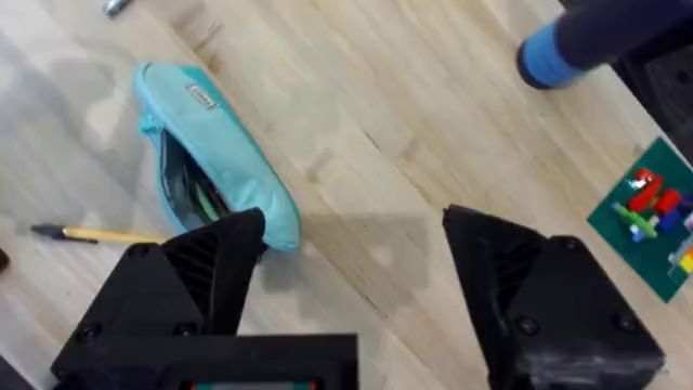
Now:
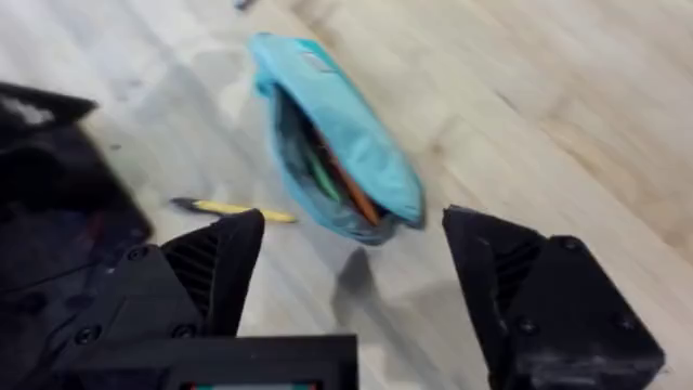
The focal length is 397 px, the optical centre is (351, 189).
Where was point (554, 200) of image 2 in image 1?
[404, 224]
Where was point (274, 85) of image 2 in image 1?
[161, 129]
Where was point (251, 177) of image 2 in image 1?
[130, 201]
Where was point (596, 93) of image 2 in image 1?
[437, 139]
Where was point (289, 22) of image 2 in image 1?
[167, 39]
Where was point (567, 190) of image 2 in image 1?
[413, 216]
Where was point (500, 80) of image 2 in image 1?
[367, 121]
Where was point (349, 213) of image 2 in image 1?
hidden
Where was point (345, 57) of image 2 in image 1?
[228, 85]
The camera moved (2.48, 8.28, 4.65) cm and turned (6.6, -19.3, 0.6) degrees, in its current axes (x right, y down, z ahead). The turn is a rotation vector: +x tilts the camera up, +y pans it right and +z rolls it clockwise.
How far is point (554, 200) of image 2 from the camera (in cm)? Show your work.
In image 1: (404, 224)
Lens distortion: small
With the camera's turn undone = (404, 224) rotated by (-6.6, 19.3, -0.6) degrees = (556, 277)
Shift in y = 277 - 200 = 77 px
Pixels from centre = 277 - 189 = 88 px
Depth = (focal length · move down - pixels from centre · move ahead) / shift = (397 · 8.28 - 88 · 4.65) / 77 = (3287.16 - 409.2) / 77 = 2877.96 / 77 = 37.4 cm
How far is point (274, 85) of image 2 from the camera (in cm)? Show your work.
In image 1: (161, 129)
Lens distortion: small
With the camera's turn undone = (161, 129) rotated by (-6.6, 19.3, -0.6) degrees = (308, 180)
Shift in y = 180 - 85 = 95 px
Pixels from centre = 180 - 189 = -9 px
Depth = (focal length · move down - pixels from centre · move ahead) / shift = (397 · 8.28 - (-9) · 4.65) / 95 = (3287.16 - (-41.85)) / 95 = 3329.01 / 95 = 35.0 cm
